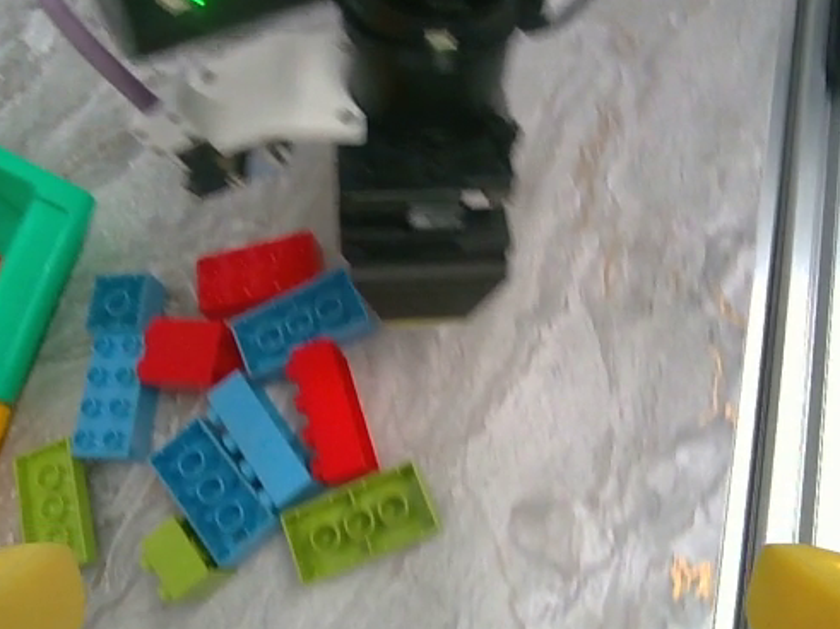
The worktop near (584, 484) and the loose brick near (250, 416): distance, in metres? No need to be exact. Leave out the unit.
0.15
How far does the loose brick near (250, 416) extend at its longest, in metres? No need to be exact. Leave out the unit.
0.06
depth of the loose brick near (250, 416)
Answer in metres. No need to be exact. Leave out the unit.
0.30
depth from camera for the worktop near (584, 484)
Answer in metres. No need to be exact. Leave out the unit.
0.30
